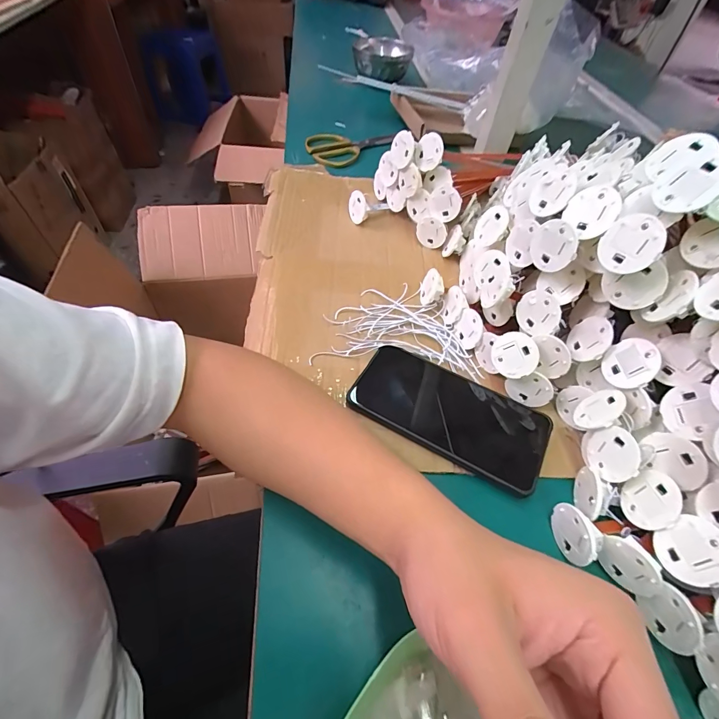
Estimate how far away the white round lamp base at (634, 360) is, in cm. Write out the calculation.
Opposite edges: (600, 364), (662, 364)
Real span ≈ 4.7 cm
Span in pixels = 662 - 600 = 62 px
Focal length ≈ 370 px
Depth = focal length × real span / span in pixels = 370 × 4.7 / 62 = 28.0 cm
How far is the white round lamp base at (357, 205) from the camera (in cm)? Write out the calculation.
Opposite edges: (351, 192), (363, 221)
Real span ≈ 4.1 cm
Span in pixels = √((363 - 351)² + (221 - 192)²) = 31 px
Depth = focal length × real span / span in pixels = 370 × 4.1 / 31 = 48.9 cm
